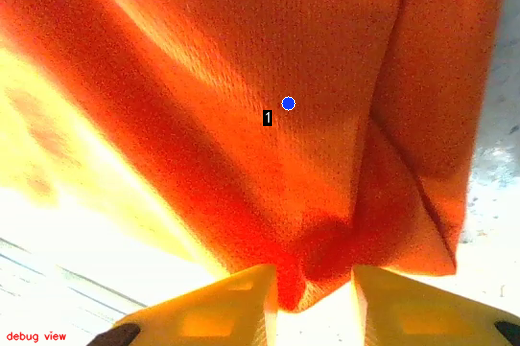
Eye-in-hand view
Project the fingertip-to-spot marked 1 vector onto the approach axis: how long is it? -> about 1.8 centimeters
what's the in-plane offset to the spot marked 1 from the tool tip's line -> 0.6 centimeters left / 4.1 centimeters up
